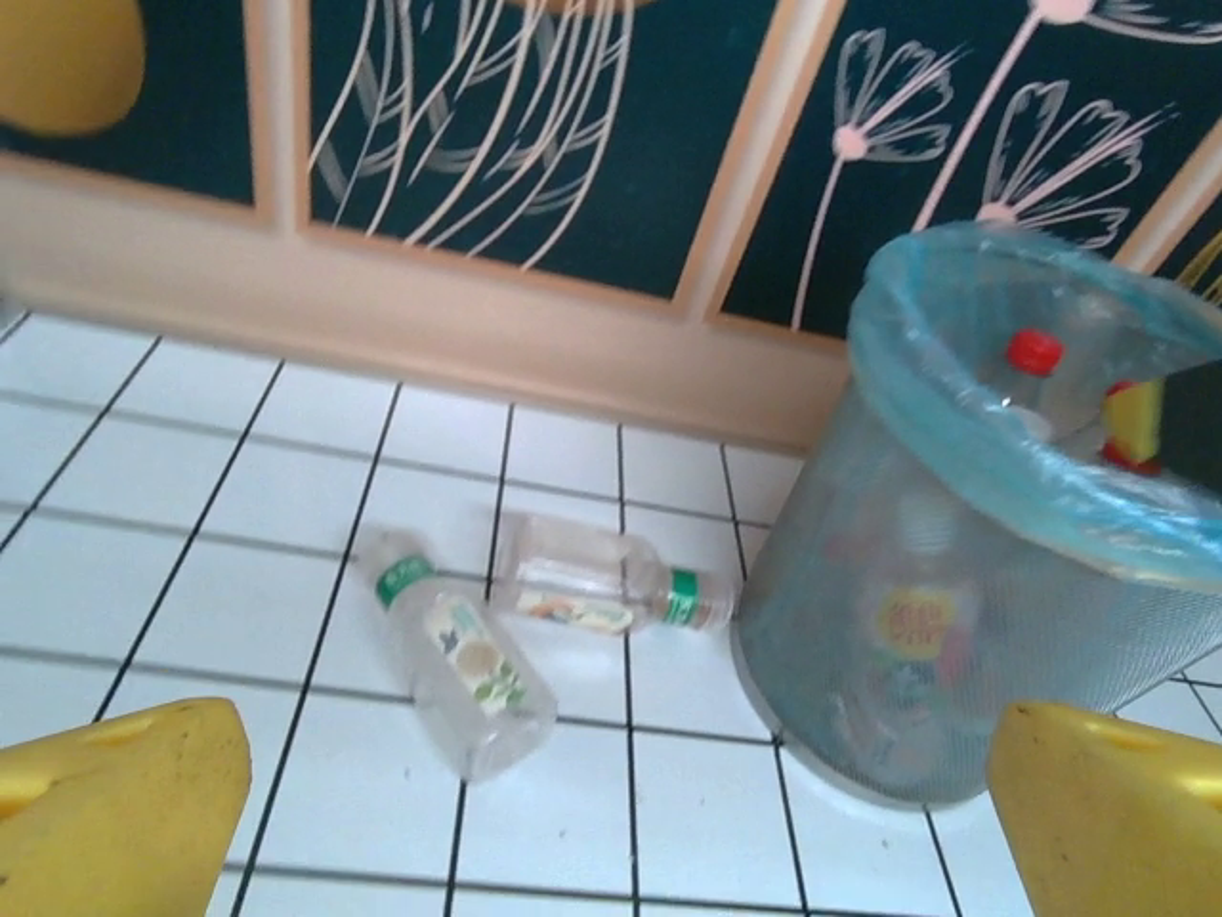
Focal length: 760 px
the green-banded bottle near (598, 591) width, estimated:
2.6 inches
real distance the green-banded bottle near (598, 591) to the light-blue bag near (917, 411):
9.6 inches
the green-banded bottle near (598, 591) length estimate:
6.5 inches
